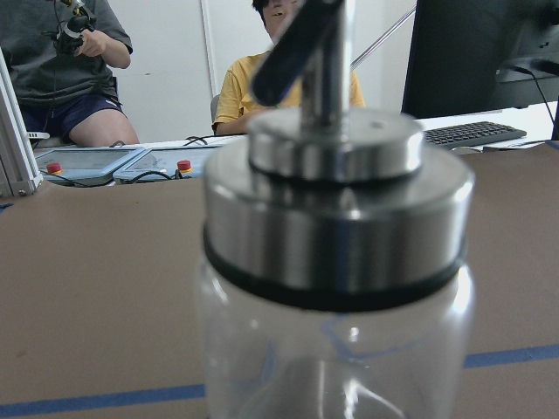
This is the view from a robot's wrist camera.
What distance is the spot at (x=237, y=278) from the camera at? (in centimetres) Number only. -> 28.7
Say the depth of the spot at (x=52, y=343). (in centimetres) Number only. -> 29.3
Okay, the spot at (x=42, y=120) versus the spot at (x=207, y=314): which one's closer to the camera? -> spot at (x=207, y=314)
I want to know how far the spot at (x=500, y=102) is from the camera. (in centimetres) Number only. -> 75.3
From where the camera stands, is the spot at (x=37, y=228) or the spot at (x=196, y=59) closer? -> spot at (x=37, y=228)
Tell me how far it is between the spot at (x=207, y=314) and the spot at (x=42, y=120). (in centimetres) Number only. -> 151.0
